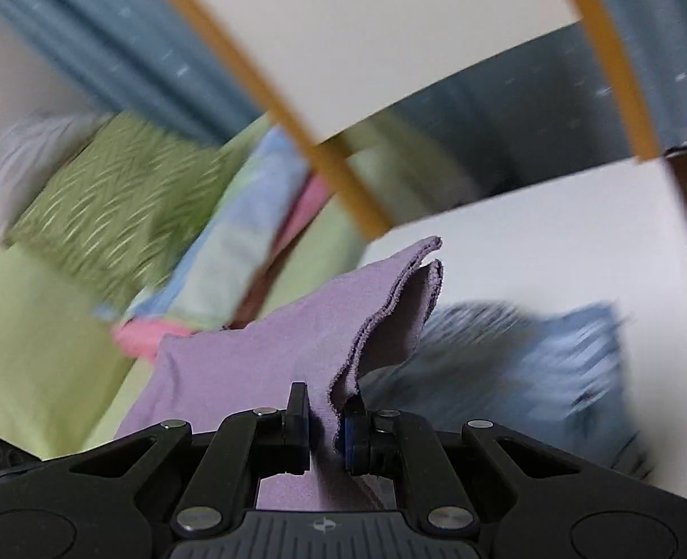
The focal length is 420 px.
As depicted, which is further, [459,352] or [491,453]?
[459,352]

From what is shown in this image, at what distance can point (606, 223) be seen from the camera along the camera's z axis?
11.86 inches

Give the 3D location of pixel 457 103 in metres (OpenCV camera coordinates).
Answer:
(0.262, -0.404, 0.883)

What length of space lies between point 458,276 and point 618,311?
164 mm

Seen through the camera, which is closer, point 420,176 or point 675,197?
point 675,197

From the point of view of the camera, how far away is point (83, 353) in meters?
0.798

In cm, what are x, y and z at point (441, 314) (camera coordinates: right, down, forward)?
(7.3, 2.5, 30.9)

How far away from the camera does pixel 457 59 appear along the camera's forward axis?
336 millimetres

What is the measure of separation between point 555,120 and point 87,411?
1194 mm

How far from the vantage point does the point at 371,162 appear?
2.530 ft

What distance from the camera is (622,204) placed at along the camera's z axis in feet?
0.986

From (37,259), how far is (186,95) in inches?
23.27

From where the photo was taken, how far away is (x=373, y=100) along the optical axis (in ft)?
1.326

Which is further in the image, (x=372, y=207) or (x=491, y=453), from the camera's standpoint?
(x=372, y=207)

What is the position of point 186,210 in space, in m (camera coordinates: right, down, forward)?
(-0.304, -0.136, 0.773)

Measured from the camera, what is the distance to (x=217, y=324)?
1.852 feet

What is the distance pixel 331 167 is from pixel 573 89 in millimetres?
550

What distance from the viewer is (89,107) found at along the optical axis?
109.6cm

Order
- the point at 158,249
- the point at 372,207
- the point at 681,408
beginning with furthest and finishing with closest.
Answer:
the point at 158,249
the point at 372,207
the point at 681,408

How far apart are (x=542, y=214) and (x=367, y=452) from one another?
34.4 centimetres

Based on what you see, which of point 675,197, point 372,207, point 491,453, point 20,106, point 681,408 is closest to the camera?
point 491,453

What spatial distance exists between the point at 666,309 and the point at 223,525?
28.8 cm

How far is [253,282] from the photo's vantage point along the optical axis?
61.9 centimetres
